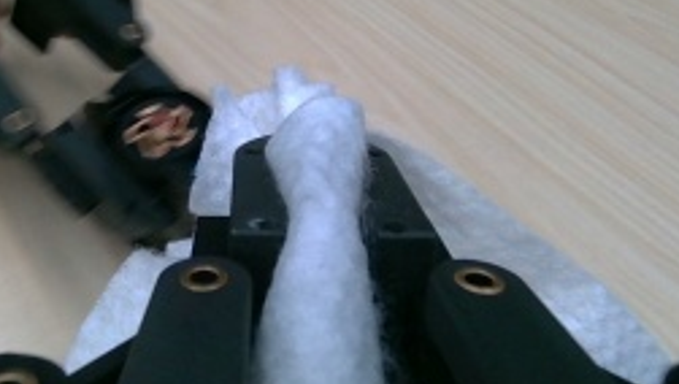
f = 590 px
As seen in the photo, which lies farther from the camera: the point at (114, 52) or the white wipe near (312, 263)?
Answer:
The point at (114, 52).
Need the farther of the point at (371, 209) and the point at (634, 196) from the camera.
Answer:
The point at (634, 196).
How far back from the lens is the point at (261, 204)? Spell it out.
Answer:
Eight centimetres.
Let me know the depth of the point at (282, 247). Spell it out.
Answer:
Eight centimetres.
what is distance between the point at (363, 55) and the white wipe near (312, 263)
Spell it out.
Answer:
Twenty-two centimetres.
